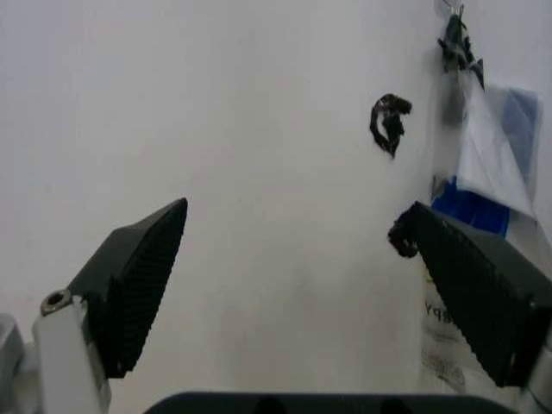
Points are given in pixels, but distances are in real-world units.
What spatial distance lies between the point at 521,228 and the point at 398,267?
0.157 m

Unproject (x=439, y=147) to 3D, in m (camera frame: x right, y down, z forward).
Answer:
(0.250, -0.069, 0.427)

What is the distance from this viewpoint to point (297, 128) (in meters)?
0.397

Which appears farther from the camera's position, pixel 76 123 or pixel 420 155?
pixel 420 155

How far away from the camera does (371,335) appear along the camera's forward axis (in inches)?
17.79

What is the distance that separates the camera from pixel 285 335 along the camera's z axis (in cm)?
43.2

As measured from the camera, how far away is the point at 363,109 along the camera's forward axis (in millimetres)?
406

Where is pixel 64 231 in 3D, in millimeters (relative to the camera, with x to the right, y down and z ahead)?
(-284, 23, 371)

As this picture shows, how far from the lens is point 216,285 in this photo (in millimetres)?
408

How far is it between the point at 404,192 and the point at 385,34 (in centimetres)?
17.6

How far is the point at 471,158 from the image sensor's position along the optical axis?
349 millimetres

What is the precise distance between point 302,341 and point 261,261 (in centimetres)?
11.7

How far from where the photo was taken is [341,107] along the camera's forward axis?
15.81 inches

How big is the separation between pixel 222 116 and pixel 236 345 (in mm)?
253

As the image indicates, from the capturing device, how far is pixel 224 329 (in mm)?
418

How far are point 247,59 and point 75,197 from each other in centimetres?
26.7

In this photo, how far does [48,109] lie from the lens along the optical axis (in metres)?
0.351

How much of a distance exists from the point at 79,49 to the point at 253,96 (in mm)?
221

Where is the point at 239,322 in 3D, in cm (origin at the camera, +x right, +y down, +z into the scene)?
(-5.4, 12.8, 41.9)

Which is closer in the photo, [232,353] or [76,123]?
[76,123]

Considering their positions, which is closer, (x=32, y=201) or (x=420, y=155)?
(x=32, y=201)
